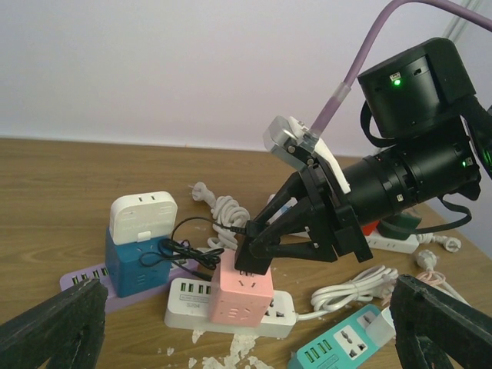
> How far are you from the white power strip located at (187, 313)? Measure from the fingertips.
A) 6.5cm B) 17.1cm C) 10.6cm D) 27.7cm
D) 27.7cm
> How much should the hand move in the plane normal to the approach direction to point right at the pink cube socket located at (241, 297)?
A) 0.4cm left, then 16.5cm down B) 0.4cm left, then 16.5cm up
A) 0.4cm left, then 16.5cm down
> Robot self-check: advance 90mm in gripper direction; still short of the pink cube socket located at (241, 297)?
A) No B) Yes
B) Yes
